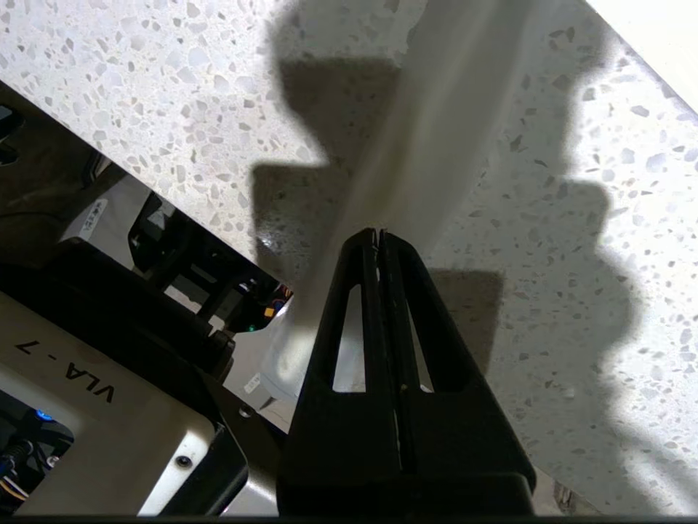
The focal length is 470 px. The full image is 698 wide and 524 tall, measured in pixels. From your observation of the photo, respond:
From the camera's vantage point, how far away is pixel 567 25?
5.05 inches

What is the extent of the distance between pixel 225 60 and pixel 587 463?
8.37 inches

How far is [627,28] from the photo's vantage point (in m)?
0.126

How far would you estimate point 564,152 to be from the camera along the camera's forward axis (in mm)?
143

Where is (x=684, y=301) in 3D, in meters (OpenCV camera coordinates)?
(0.114, 0.014, 0.160)

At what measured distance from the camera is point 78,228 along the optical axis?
36.09 inches

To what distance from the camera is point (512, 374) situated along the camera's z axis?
0.185m

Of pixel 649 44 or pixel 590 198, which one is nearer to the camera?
pixel 649 44

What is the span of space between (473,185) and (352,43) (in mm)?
57

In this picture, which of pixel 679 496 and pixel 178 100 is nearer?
pixel 178 100

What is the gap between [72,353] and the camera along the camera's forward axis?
0.934 feet

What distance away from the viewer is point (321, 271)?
172mm

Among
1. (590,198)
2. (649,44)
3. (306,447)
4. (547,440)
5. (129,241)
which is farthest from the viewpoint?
(129,241)

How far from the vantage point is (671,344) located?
0.553 feet

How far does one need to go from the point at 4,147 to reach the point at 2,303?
0.170 meters

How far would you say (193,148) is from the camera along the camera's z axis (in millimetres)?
160

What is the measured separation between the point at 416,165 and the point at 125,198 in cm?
84.7

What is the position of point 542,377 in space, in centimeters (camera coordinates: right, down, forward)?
(7.5, 4.5, 18.3)

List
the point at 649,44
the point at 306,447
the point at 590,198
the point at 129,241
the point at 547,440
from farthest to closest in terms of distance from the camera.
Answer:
the point at 129,241 → the point at 547,440 → the point at 590,198 → the point at 649,44 → the point at 306,447

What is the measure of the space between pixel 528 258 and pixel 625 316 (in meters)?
0.042

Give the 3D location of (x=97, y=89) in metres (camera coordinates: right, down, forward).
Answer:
(-0.084, -0.057, 0.155)

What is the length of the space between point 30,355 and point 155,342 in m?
0.089

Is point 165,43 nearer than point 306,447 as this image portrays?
No
